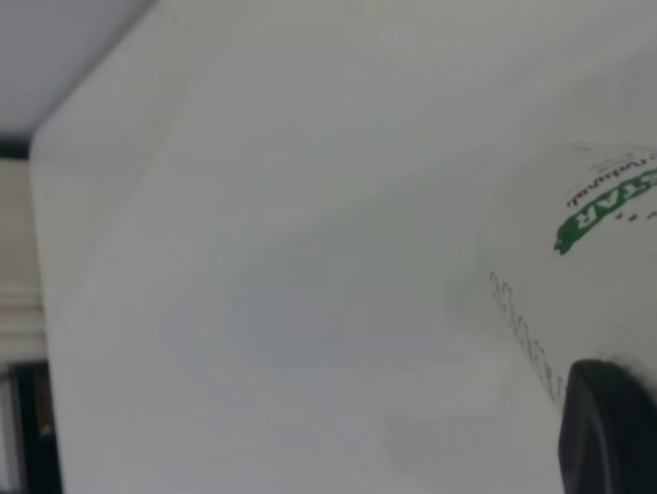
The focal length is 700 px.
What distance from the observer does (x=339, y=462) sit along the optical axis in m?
0.347

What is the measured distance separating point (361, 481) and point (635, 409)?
0.816 ft

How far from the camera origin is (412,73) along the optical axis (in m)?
0.307

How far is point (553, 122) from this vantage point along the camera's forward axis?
25.6 cm

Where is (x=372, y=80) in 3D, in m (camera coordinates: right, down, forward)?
(0.020, -0.077, 0.326)

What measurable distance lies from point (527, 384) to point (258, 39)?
237 millimetres

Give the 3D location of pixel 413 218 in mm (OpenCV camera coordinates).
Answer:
(37, -12, 308)

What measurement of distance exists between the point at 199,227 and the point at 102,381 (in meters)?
0.181

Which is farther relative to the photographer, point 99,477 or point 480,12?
point 99,477

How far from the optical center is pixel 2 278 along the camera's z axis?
0.636 metres

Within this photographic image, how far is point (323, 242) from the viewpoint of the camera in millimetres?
353

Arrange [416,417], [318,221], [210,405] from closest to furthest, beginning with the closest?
[416,417] < [318,221] < [210,405]

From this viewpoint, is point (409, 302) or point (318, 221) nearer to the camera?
point (409, 302)

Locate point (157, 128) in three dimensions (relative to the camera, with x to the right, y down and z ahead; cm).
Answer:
(-11.4, -7.9, 47.8)

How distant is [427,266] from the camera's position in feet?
0.993

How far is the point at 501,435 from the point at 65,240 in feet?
1.422

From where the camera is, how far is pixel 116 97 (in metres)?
0.523

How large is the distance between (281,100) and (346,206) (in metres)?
0.077

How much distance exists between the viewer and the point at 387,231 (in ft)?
1.048

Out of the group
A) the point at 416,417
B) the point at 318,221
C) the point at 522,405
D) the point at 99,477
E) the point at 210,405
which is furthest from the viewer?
the point at 99,477

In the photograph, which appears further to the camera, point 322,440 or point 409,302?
point 322,440

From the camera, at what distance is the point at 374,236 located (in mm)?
326

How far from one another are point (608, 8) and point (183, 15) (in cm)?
28.9
